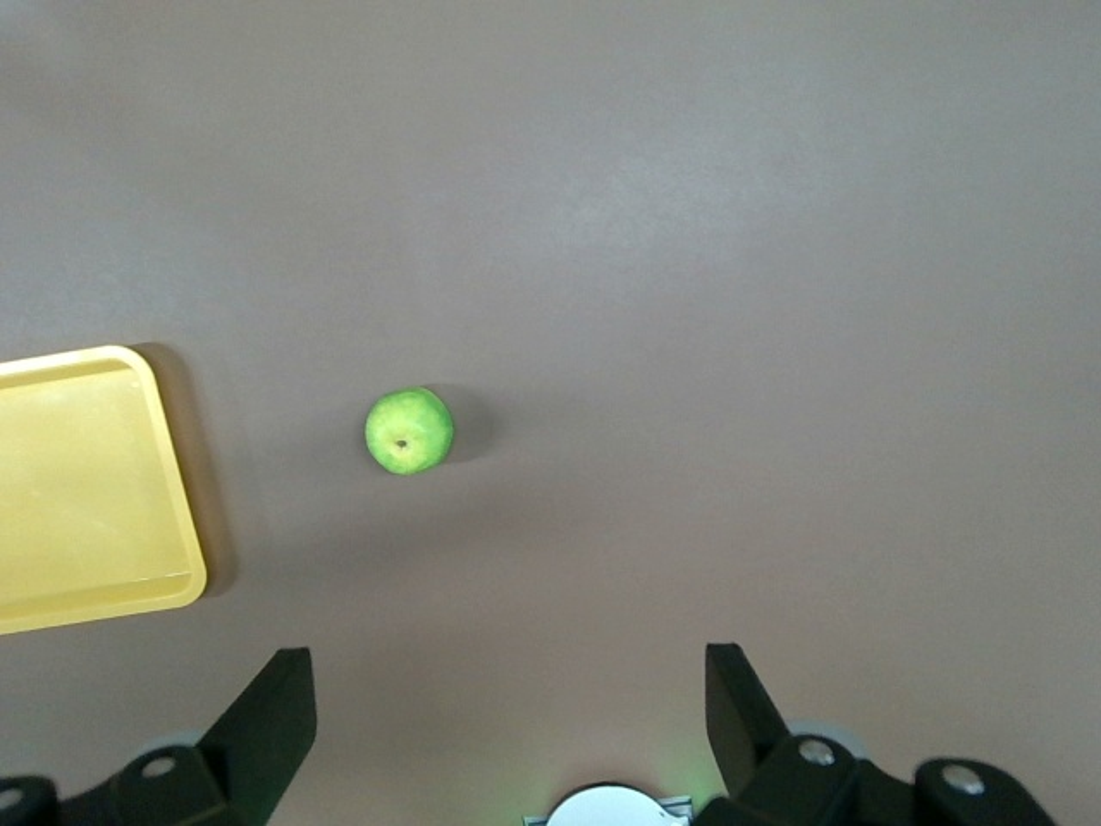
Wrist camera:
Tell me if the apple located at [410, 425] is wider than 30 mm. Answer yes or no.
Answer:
yes
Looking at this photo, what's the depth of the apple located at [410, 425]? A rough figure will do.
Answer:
584 mm
